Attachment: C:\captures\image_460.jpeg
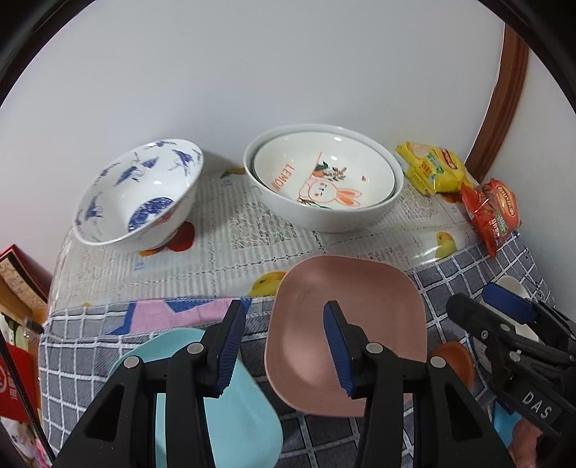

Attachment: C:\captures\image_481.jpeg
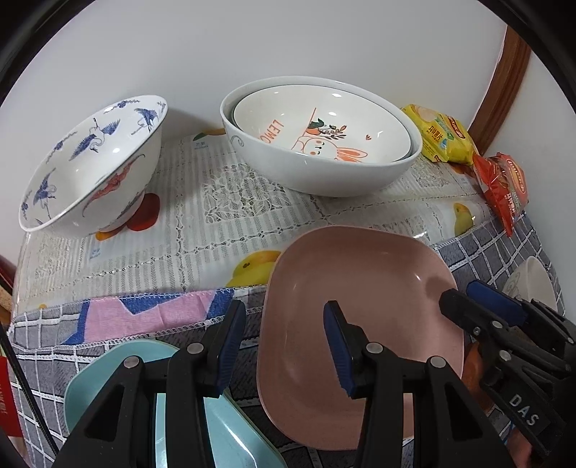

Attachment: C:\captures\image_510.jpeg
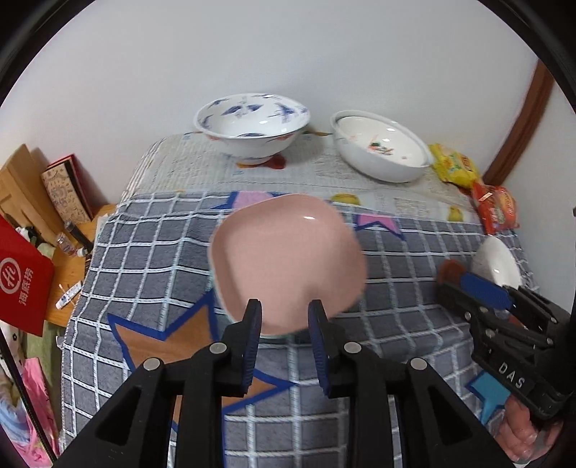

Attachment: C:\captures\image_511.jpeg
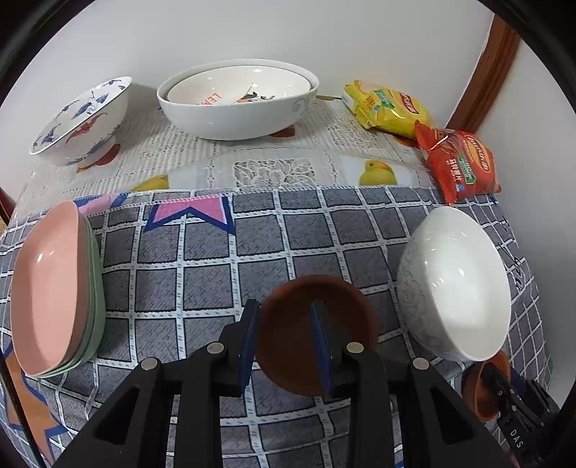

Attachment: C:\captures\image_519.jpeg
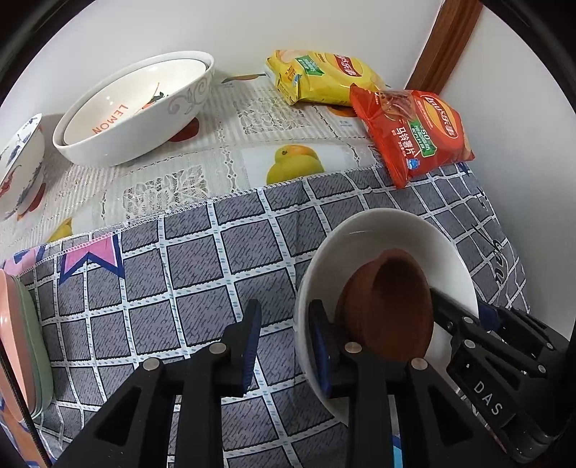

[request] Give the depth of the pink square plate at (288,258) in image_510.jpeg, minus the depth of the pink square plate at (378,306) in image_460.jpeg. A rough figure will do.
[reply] 4 centimeters
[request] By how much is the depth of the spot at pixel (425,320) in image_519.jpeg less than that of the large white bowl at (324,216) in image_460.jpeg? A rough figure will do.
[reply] 9 centimeters
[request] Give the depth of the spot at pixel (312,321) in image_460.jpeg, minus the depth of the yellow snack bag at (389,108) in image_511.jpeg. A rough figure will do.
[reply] -5 centimeters
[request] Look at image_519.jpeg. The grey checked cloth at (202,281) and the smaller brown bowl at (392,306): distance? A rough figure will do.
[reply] 12 centimeters
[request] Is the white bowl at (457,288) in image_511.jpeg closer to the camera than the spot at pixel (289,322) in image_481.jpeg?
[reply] no
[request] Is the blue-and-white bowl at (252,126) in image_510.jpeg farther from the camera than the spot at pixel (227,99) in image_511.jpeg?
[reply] yes
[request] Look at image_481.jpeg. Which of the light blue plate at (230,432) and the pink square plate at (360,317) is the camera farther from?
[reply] the pink square plate
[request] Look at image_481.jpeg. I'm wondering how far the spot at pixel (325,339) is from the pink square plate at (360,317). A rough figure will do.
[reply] 3 centimeters
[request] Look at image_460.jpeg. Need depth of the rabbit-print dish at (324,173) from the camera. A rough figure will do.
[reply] 31 centimeters
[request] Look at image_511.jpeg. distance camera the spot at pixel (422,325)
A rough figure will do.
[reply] 11 centimeters
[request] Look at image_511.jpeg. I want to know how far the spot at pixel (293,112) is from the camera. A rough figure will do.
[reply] 19 centimeters
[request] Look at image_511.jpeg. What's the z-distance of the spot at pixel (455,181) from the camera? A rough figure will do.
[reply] 20 centimeters
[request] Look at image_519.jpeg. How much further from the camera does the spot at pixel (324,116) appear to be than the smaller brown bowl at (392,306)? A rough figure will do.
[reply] 12 centimeters
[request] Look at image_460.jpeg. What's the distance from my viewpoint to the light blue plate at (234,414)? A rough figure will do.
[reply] 14 centimeters
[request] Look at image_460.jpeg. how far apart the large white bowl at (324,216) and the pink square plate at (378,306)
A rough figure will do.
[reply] 10 centimeters
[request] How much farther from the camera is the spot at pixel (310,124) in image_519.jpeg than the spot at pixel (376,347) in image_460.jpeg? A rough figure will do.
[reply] 15 centimeters
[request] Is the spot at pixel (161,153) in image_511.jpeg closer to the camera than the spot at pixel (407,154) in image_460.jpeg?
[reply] yes
